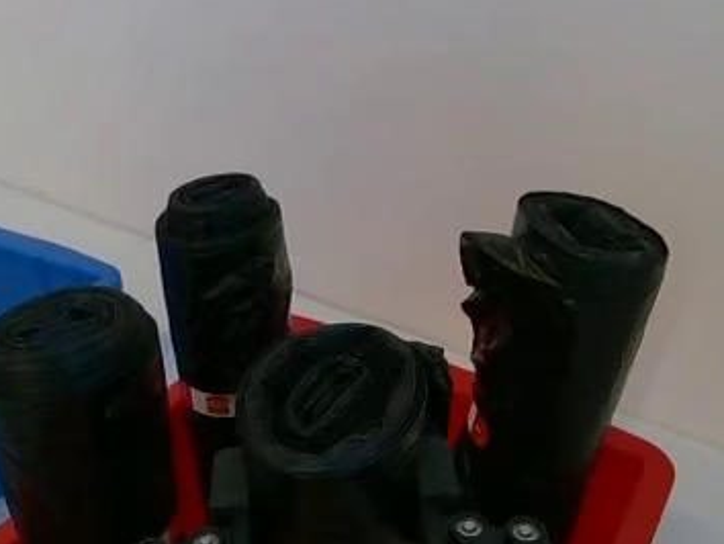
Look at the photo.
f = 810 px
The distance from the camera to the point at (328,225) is 45.3 cm.
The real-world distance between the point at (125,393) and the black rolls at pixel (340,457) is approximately 6.9 cm.
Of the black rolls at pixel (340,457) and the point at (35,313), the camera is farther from the point at (35,313).
